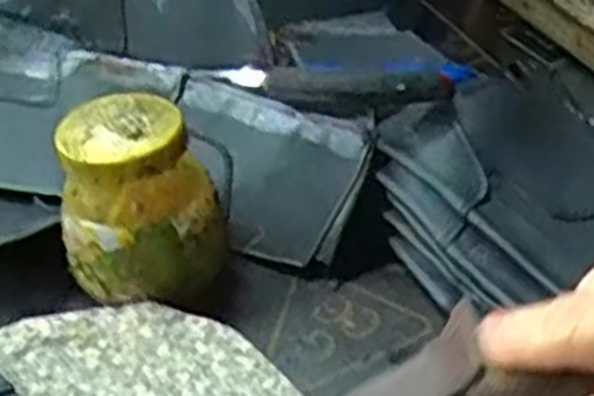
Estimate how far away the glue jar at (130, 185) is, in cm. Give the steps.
Opposite edges: (138, 92), (138, 301)
Actual span: about 9.7 cm
Apparent span = 301 - 92 = 209 px
Focal length: about 890 px
Distance = focal length * actual span / apparent span = 890 * 9.7 / 209 = 41.3 cm
